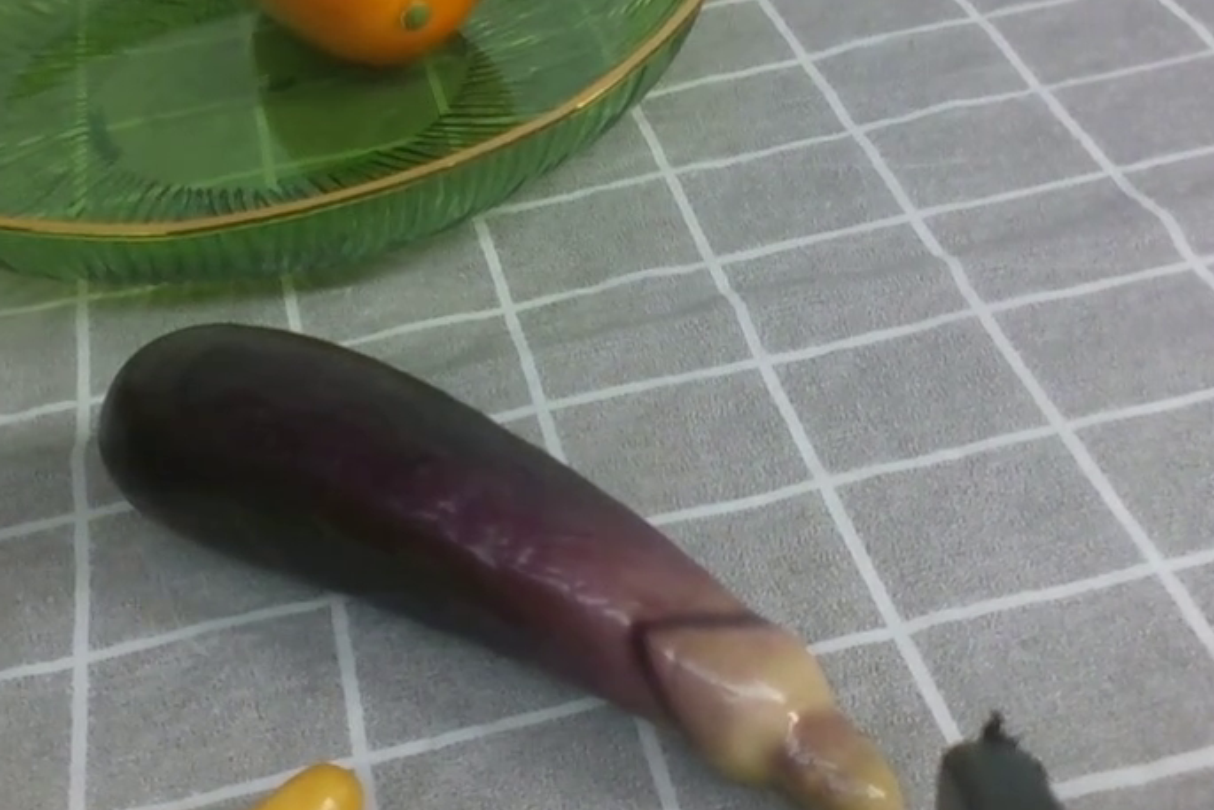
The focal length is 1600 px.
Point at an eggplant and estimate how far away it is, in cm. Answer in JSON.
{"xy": [286, 449], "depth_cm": 28.1}
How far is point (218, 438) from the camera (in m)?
0.288
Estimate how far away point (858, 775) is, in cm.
23.9
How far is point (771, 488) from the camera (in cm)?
30.8
